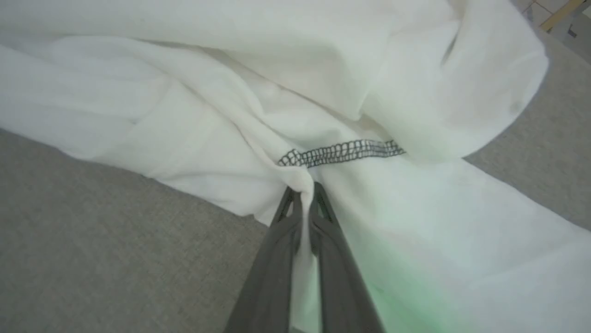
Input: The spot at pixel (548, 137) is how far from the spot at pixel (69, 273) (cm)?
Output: ~24.2 cm
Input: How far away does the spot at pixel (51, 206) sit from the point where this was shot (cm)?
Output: ~9.3 cm
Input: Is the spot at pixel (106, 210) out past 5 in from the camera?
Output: no
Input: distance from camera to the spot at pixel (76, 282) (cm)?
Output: ~8.6 cm
